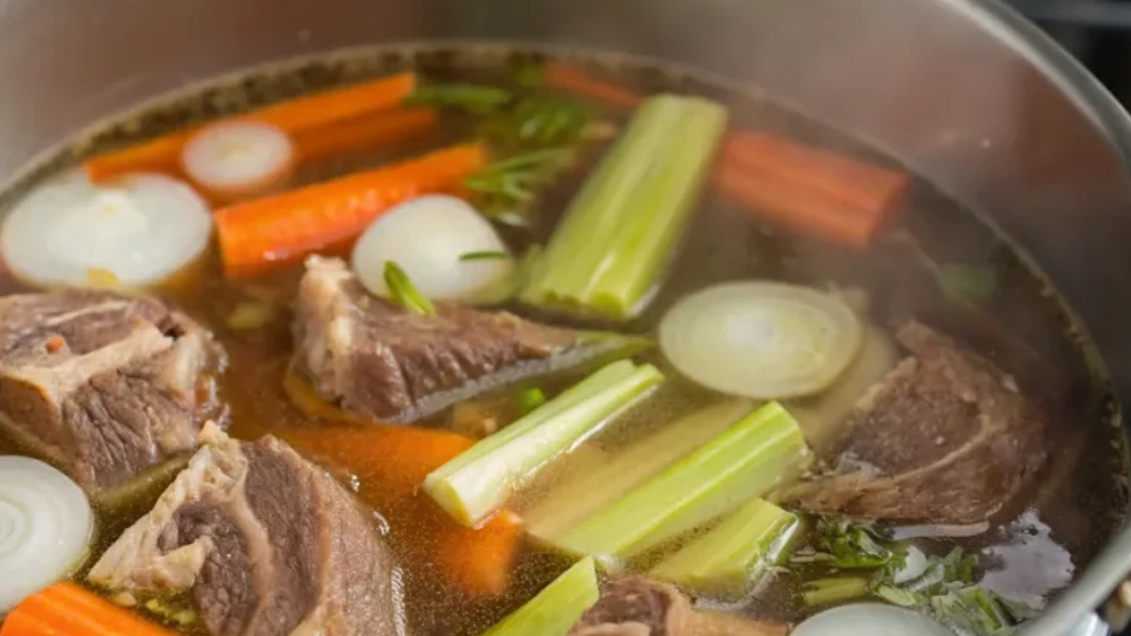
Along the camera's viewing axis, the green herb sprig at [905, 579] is 19.5 inches out.
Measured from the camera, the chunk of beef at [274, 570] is 19.2 inches away.
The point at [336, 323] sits 20.9 inches from the camera.
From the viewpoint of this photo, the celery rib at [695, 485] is 20.0 inches away.
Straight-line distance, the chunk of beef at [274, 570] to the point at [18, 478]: 2.5 inches.
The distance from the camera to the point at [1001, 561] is 19.7 inches.
